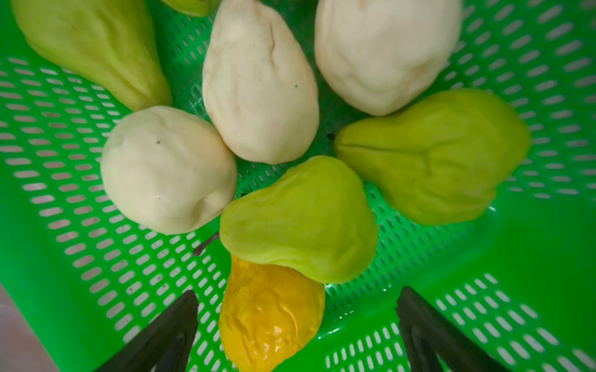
end effector lateral offset to the basket @ x=64, y=257	115 mm to the left
the basket @ x=64, y=257 vertical displacement from fingertip boresight, wrist camera	11 mm up
the basket @ x=64, y=257 forward offset from the gripper tips along the approach axis	13 mm
